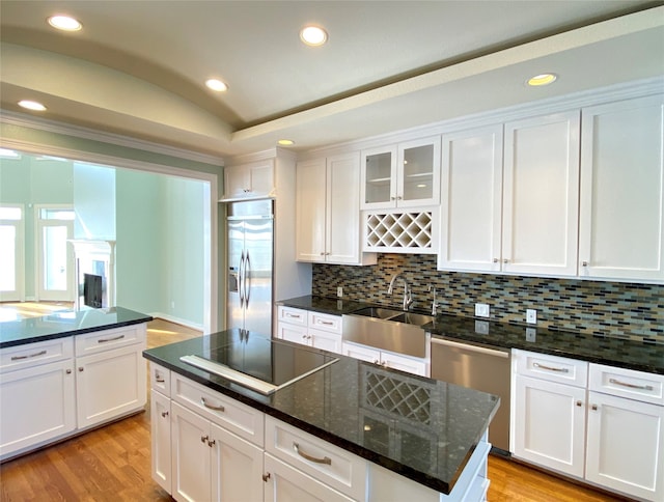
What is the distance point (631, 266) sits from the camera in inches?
78.9

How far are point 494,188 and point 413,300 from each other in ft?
4.08

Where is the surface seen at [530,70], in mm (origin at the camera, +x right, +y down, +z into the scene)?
(1094, -997, 1812)

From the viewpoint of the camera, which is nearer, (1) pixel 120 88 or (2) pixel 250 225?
(1) pixel 120 88

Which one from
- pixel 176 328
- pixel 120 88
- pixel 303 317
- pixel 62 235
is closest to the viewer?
pixel 120 88

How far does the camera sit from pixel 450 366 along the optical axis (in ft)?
7.89

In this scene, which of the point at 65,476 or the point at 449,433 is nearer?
the point at 449,433

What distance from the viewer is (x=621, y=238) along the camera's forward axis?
6.66 ft

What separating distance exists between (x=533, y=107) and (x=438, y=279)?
59.6 inches

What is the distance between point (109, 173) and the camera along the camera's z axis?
6184mm

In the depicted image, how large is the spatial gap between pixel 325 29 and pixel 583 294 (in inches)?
97.5

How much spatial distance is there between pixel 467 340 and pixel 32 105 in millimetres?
3491

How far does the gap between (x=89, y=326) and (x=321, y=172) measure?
2.43 meters

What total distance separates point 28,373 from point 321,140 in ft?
9.48

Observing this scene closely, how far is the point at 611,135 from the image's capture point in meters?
2.05

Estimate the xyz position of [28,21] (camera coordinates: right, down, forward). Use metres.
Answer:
(-1.74, -1.32, 1.89)

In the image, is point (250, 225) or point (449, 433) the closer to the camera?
point (449, 433)

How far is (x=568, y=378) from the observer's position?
6.61ft

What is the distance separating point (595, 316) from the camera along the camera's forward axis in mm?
2318

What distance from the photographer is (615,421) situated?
1.89m

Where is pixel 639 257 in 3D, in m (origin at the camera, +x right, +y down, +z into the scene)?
(1.85, 0.04, 1.98)

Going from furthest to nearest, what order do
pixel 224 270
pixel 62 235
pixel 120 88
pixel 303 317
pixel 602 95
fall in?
pixel 62 235 → pixel 224 270 → pixel 303 317 → pixel 120 88 → pixel 602 95

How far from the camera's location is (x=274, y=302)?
3.48 metres
